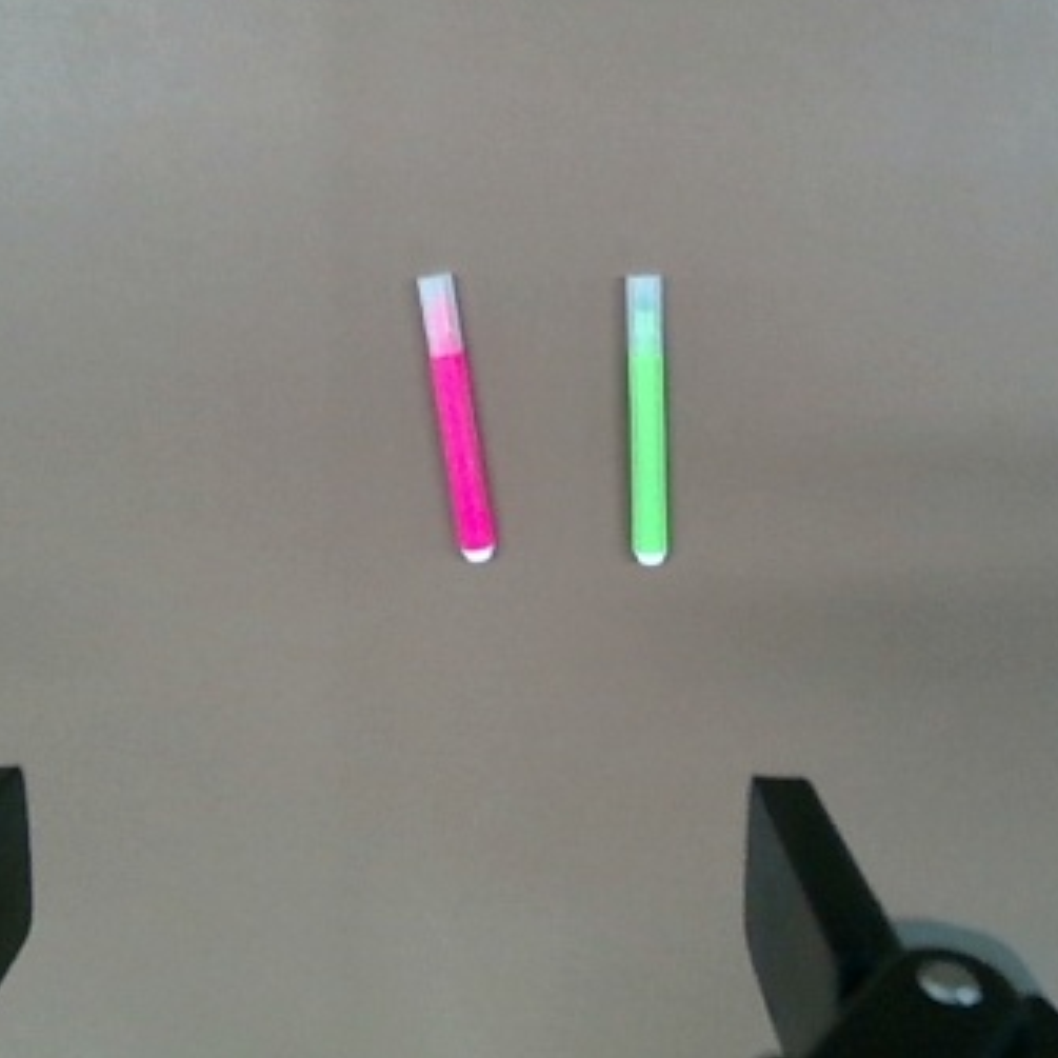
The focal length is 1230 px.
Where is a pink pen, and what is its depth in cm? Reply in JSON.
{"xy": [434, 292], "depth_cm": 54.9}
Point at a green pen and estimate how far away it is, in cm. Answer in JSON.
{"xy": [645, 285], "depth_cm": 54.5}
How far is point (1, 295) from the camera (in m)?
0.557
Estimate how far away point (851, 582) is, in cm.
56.8
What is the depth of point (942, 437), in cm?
55.7
